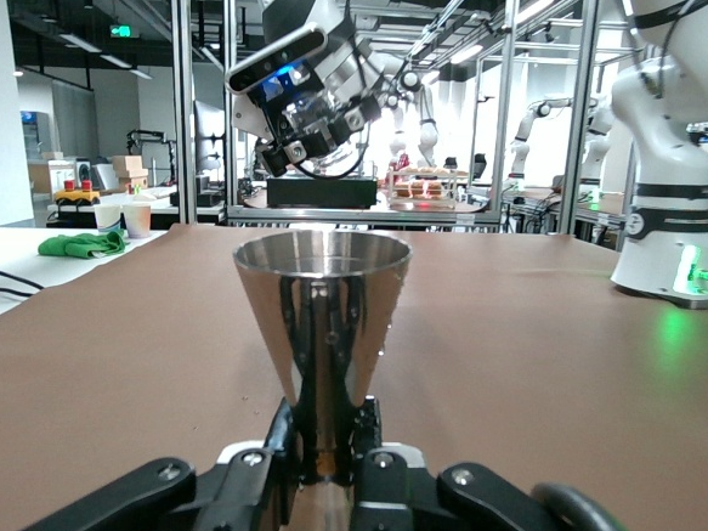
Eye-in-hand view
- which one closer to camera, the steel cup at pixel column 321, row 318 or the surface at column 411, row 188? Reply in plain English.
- the steel cup at pixel column 321, row 318
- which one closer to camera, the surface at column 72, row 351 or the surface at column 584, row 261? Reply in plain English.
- the surface at column 72, row 351
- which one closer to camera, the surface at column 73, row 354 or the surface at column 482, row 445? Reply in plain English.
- the surface at column 482, row 445
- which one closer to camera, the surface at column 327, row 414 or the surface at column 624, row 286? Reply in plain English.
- the surface at column 327, row 414
